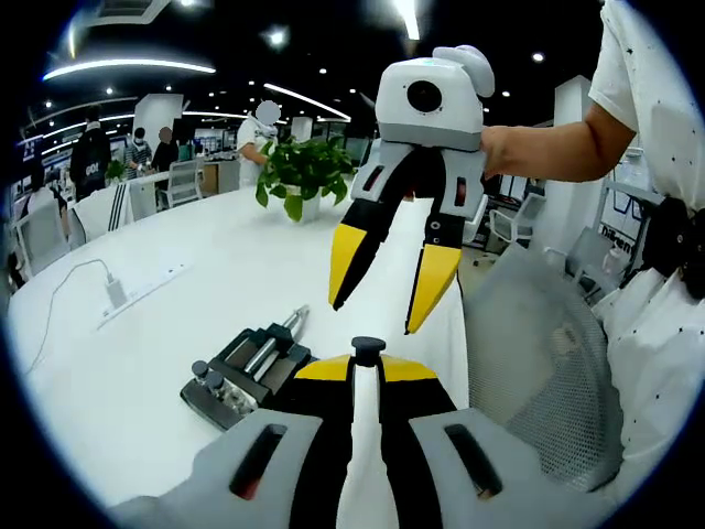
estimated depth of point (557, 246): 151.9 centimeters
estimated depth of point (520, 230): 186.0 centimeters
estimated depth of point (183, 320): 28.7 centimeters
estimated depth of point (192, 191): 249.4 centimeters
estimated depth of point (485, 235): 268.6 centimeters
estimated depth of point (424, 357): 30.5 centimeters
